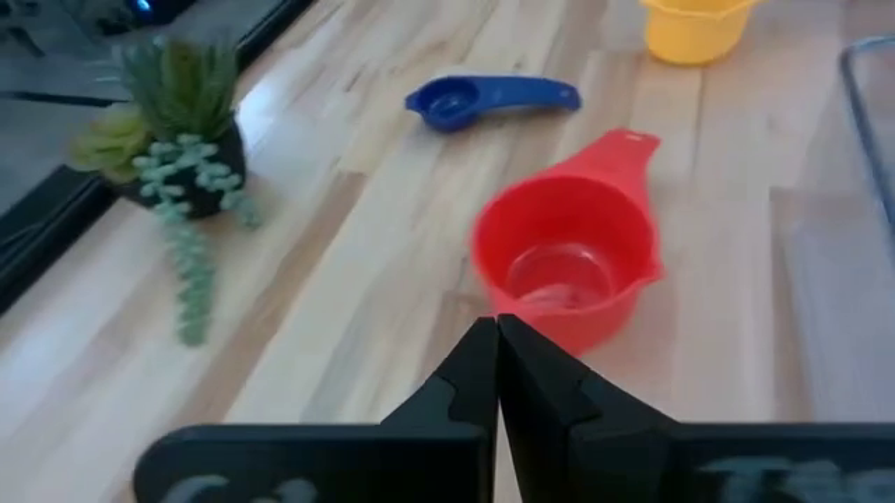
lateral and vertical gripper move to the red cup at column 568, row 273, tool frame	right by 5.2 cm / down by 3.7 cm
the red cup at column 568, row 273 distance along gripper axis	13.2 cm
